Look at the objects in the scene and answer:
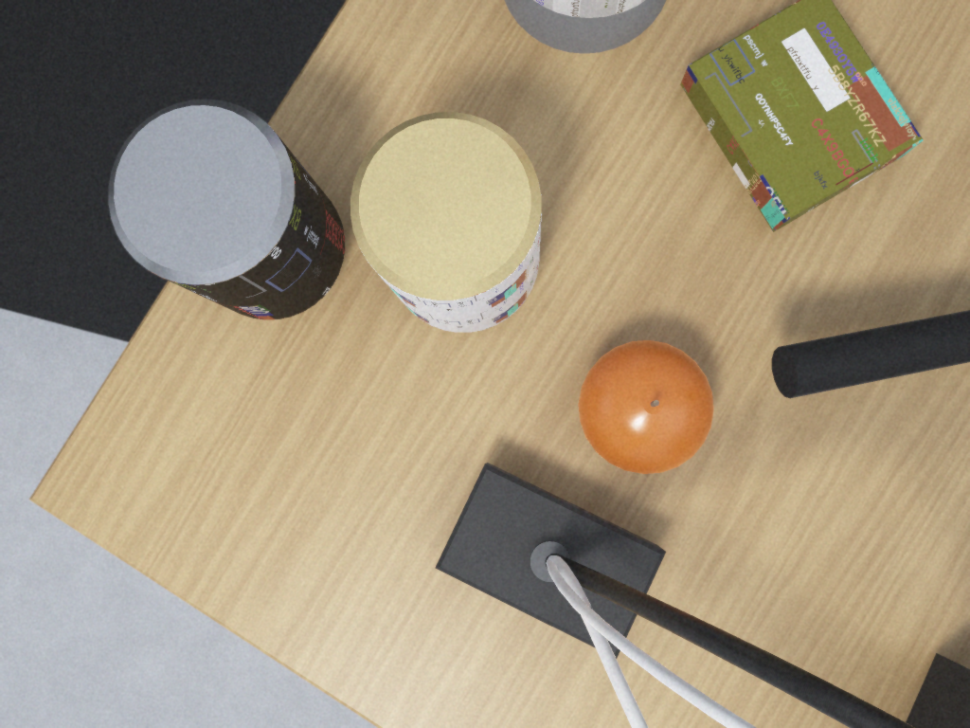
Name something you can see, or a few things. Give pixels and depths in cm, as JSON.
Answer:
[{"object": "box", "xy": [799, 110], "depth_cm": 44.3}]

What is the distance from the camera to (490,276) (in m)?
0.359

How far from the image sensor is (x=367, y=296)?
0.472 m

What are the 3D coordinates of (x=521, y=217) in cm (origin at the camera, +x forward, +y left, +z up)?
(36.0, -1.4, 5.5)

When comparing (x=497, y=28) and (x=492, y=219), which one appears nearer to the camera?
(x=492, y=219)

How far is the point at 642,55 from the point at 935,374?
0.212 metres

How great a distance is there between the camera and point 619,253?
18.41 inches

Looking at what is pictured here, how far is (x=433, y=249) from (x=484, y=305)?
0.043 metres

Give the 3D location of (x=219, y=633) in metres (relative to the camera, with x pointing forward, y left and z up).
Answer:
(1.357, 0.380, -0.386)

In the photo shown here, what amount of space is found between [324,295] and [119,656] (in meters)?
1.097

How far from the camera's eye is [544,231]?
1.543 ft

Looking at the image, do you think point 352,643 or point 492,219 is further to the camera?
point 352,643

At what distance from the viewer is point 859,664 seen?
1.460ft

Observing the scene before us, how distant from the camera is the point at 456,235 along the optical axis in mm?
360

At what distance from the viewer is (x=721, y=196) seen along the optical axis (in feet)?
1.535

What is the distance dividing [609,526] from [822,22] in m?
0.256

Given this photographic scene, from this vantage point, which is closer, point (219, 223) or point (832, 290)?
point (219, 223)

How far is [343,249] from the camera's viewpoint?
46.6 cm
